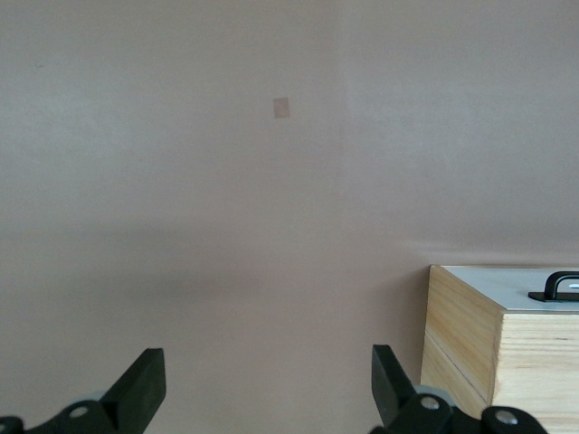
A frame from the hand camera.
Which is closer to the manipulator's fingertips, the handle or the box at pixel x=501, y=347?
box
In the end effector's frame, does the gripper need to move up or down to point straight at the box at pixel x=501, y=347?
down
